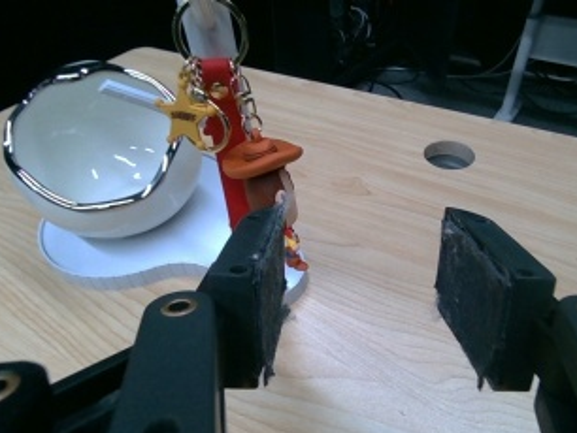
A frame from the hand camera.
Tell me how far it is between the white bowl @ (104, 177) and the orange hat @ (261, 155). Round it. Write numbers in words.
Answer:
Twenty-three centimetres.
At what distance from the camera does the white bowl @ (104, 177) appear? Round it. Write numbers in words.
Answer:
Thirty-five centimetres.
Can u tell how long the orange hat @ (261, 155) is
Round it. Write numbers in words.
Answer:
Three centimetres.
